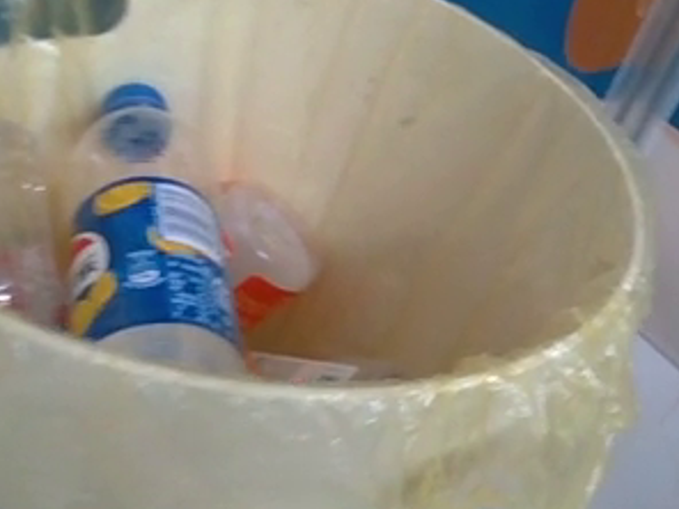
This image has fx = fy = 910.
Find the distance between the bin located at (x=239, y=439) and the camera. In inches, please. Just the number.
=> 7.4
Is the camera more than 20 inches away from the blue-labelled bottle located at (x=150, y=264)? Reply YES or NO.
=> NO
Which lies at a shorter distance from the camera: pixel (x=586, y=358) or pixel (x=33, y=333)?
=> pixel (x=33, y=333)
